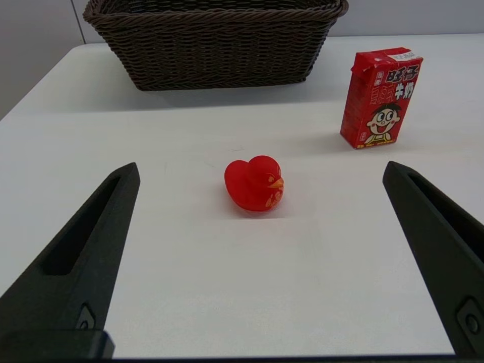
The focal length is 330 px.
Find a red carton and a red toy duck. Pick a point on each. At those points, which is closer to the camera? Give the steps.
Red carton: pixel (385, 69), depth ≈ 27.1 cm
Red toy duck: pixel (253, 178), depth ≈ 24.3 cm
Compare the depths: 24.3 < 27.1
Answer: red toy duck
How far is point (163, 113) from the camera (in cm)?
38.4
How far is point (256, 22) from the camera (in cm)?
34.6
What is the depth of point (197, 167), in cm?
30.6
